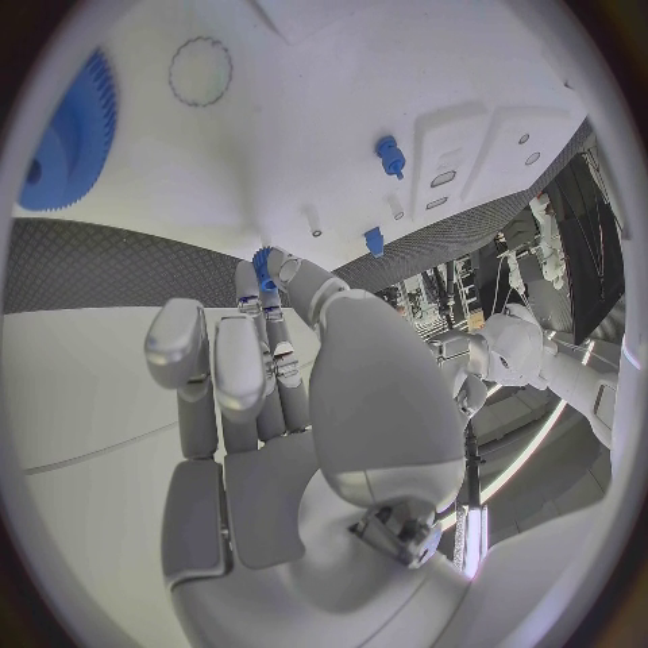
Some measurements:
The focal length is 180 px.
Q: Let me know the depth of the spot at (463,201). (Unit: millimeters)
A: 165 mm
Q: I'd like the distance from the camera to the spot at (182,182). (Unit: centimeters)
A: 7.2 cm
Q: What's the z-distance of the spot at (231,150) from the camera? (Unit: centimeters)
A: 6.9 cm
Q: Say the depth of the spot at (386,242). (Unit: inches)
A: 9.7 in
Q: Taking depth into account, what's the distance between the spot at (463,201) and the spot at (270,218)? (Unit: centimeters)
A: 22.9 cm
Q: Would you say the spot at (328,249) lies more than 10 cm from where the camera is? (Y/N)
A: Y
